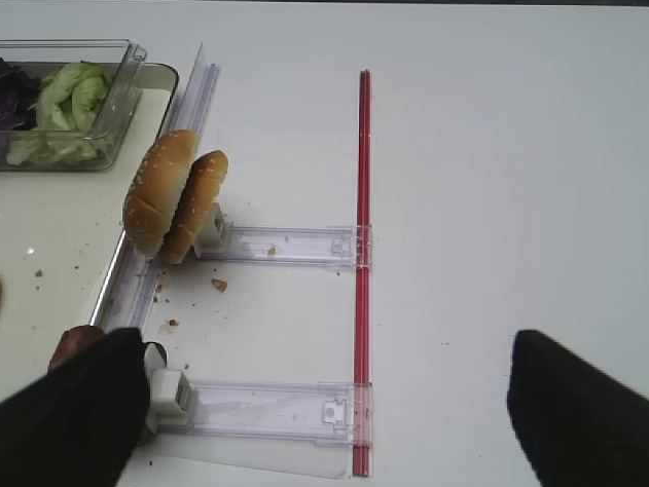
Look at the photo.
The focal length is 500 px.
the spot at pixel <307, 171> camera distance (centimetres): 45.2
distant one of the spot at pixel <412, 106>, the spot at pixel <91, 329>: spot at pixel <412, 106>
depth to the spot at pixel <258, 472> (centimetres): 31.2
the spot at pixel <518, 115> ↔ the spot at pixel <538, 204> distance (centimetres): 11.3
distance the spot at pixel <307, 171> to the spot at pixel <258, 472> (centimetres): 24.9
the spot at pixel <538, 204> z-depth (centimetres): 42.5
